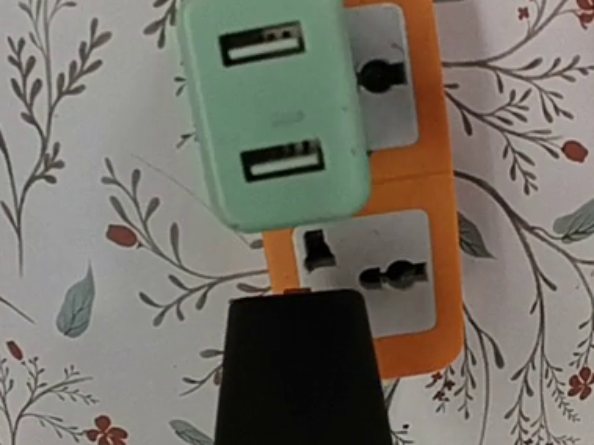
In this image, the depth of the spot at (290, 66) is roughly 8 cm.
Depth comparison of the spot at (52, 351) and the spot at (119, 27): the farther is the spot at (52, 351).
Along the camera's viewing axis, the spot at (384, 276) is 13 cm out.
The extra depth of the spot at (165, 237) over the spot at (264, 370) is 8 cm.
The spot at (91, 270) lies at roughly 17 cm from the camera.
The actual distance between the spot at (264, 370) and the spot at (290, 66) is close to 5 cm.
